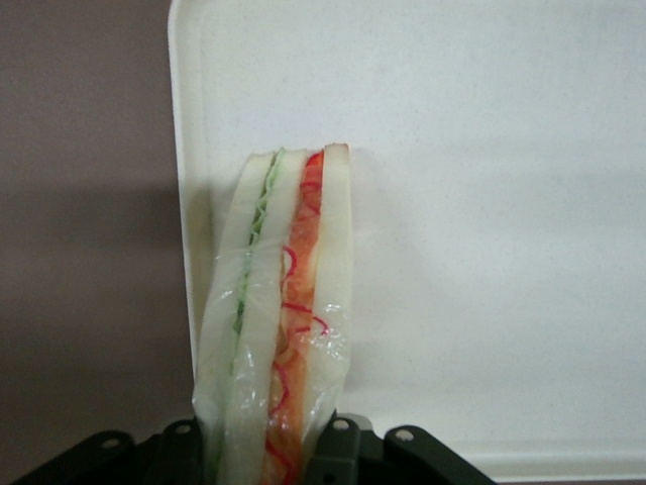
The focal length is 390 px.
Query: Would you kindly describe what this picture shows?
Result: A sandwich in clear plastic wrapping is between black gripper fingers over a white tray on a brownish surface.
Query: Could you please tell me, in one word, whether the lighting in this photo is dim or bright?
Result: Dim
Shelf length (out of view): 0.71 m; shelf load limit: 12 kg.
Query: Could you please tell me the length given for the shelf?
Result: 0.71 m
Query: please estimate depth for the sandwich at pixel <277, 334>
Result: 11.5 cm
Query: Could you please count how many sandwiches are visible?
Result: There is one sandwich in view.
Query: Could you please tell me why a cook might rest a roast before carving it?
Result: Resting a roast helps it keep more of its juices when it is carved.
